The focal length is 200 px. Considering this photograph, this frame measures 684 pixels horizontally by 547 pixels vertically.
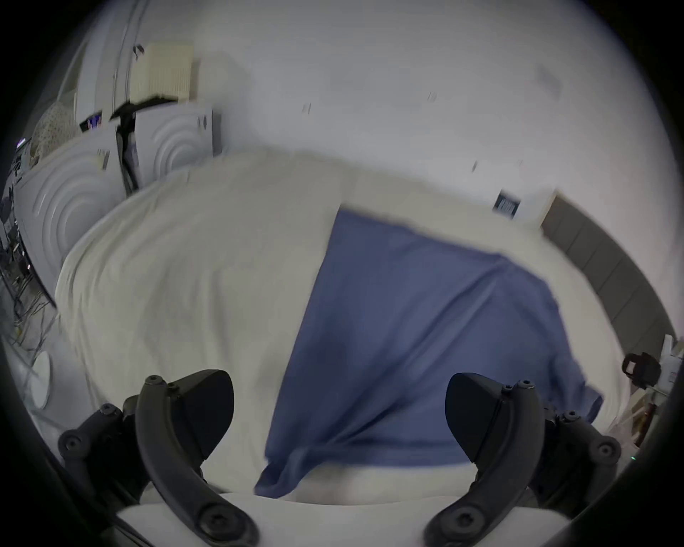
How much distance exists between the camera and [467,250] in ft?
1.426

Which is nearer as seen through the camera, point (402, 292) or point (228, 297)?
point (228, 297)

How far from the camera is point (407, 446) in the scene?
15.2cm

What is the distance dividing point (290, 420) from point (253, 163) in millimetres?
882

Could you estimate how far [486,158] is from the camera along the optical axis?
0.826 meters

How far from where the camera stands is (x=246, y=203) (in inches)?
17.12

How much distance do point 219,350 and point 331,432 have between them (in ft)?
0.493

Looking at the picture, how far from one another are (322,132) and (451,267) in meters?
1.028

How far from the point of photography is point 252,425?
14.9 cm

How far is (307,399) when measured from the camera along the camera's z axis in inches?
7.09

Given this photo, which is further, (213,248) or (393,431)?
(213,248)

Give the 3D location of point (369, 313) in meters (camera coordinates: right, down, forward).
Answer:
(0.036, 0.052, 0.267)

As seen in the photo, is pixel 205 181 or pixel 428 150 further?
pixel 428 150

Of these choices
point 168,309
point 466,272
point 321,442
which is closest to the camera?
point 321,442

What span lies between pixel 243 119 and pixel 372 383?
149.1 cm

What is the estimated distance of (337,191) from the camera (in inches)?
21.95

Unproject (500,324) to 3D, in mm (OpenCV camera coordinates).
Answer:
(284, 91, 286)

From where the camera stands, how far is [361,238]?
38.5 centimetres

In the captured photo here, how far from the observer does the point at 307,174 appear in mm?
649

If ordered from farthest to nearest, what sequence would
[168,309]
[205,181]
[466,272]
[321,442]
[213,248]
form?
[205,181], [466,272], [213,248], [168,309], [321,442]

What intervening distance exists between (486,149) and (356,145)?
29.27 inches

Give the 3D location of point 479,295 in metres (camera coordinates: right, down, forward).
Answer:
(0.255, 0.039, 0.323)

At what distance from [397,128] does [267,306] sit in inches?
42.82
